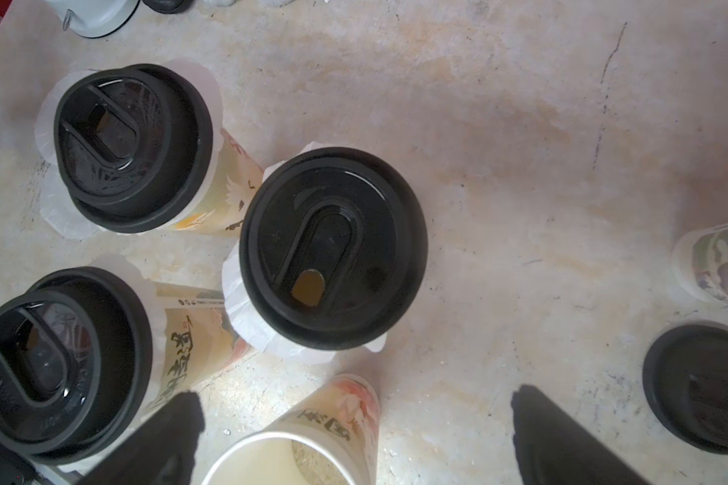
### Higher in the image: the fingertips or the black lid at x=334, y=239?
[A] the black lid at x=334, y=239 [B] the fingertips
[A] the black lid at x=334, y=239

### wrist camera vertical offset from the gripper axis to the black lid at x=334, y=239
up by 1.8 centimetres

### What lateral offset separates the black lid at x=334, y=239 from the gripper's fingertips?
left by 0.9 centimetres

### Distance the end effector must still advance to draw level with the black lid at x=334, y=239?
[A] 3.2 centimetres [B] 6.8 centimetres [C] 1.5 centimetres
[B] 6.8 centimetres

